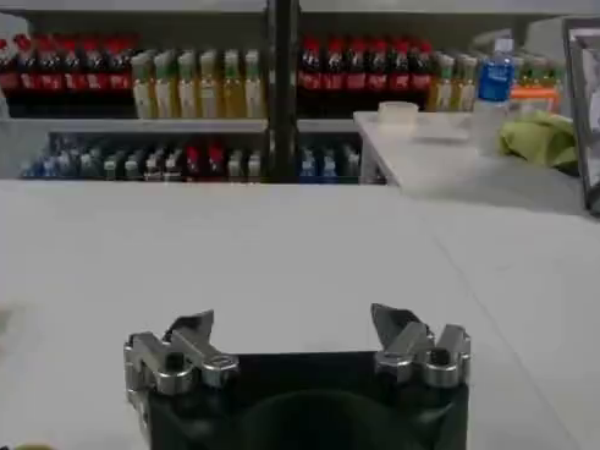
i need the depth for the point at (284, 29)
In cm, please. 113.5 cm
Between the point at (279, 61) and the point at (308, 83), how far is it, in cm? 15.3 cm
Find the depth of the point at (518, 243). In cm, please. 48.5 cm
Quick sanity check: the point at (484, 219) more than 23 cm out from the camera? yep
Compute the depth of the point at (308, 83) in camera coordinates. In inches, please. 50.9 in
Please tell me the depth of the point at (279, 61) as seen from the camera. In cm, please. 116.8 cm
